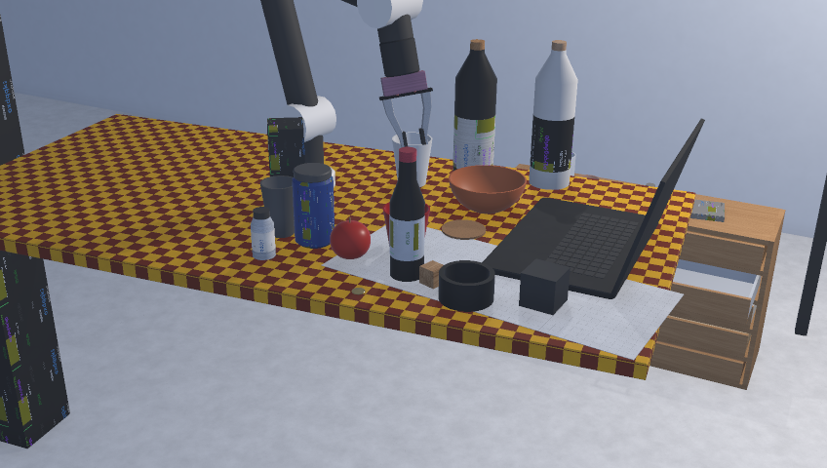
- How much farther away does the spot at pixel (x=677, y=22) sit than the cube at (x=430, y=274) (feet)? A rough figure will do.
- 8 feet
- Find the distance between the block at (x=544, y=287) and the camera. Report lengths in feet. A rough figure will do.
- 5 feet
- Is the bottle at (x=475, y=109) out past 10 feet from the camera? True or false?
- False
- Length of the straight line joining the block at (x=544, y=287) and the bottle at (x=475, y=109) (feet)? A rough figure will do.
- 2 feet
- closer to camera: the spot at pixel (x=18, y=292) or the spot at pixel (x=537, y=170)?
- The spot at pixel (x=537, y=170)
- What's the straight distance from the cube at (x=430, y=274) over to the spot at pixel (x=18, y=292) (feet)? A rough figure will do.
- 5 feet
